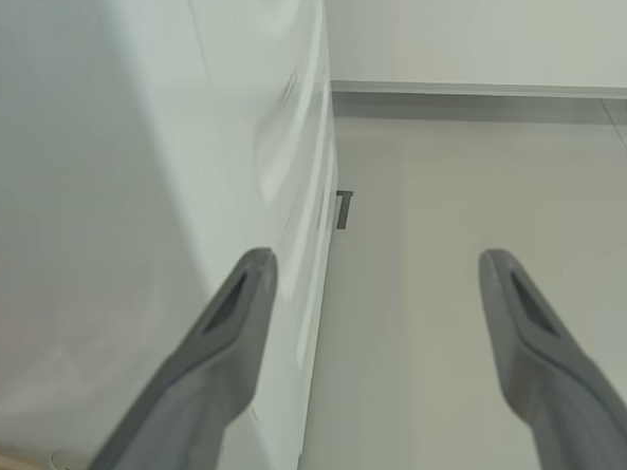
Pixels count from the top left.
<question>Which one is more distant from the lens: the surface at (x=545, y=394) or the surface at (x=231, y=239)?
A) the surface at (x=545, y=394)
B) the surface at (x=231, y=239)</question>
<answer>B</answer>
<question>Estimate the distance between the camera and the surface at (x=237, y=53).
A) 5 centimeters
B) 11 centimeters
C) 25 centimeters</question>
<answer>C</answer>
<question>Which of these two is further from the camera: the surface at (x=223, y=363), the surface at (x=339, y=161)?
A) the surface at (x=223, y=363)
B) the surface at (x=339, y=161)</question>
<answer>B</answer>
<question>Quick one: depth of the surface at (x=216, y=166)?
A) 215 centimeters
B) 101 centimeters
C) 22 centimeters
D) 48 centimeters</question>
<answer>C</answer>
<question>From this vantage point, how far off is the surface at (x=355, y=48)?
A) 11 centimeters
B) 77 centimeters
C) 21 centimeters
D) 41 centimeters</question>
<answer>B</answer>
